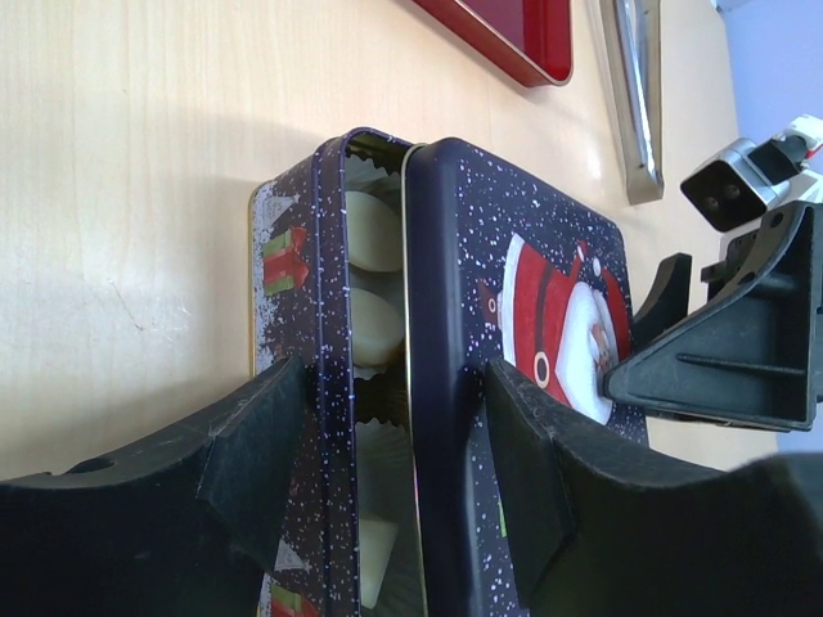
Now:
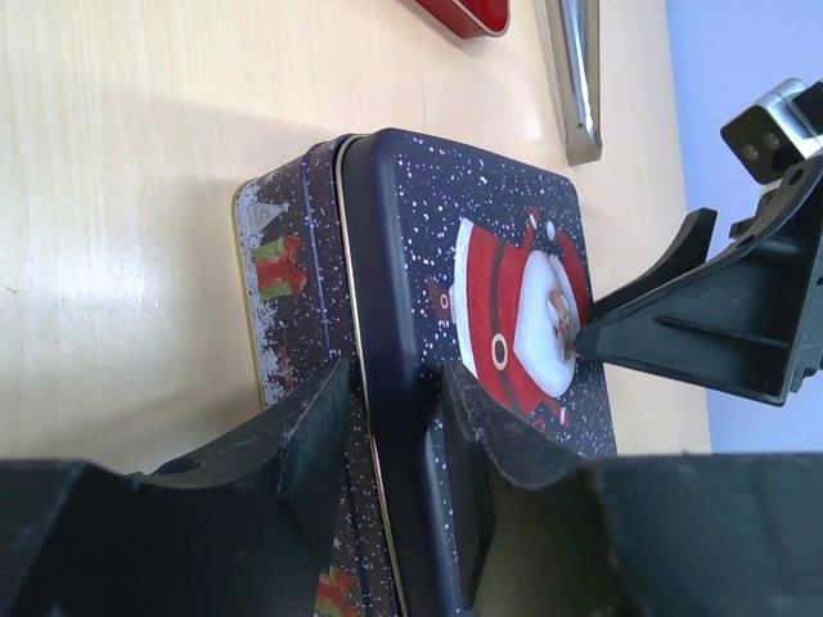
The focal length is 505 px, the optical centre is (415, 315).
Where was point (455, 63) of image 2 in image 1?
[520, 110]
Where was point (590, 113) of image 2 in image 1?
[652, 154]
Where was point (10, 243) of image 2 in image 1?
[135, 273]
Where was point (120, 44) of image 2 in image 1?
[230, 102]
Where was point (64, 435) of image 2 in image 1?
hidden
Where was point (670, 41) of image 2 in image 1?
[735, 81]
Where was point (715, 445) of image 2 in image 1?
hidden
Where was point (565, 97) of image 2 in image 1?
[626, 139]
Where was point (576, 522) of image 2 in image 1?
on the gripper
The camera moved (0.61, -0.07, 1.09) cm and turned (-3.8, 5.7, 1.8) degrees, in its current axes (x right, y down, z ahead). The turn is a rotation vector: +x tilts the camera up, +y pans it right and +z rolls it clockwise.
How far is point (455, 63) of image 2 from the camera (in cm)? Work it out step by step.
Match in image 1: (520, 110)
Lens distortion: small
Corrected for the turn = (520, 110) rotated by (3.8, -5.7, -1.8) degrees = (464, 71)
Disparity in x = 464 - 455 = 9 px, too small to triangulate
Estimated depth ~ 29.8 cm
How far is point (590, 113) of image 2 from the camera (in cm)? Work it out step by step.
Match in image 1: (652, 154)
Lens distortion: small
Corrected for the turn = (652, 154) rotated by (3.8, -5.7, -1.8) degrees = (592, 117)
Disparity in y = 117 - 113 = 4 px, too small to triangulate
Estimated depth ~ 40.3 cm
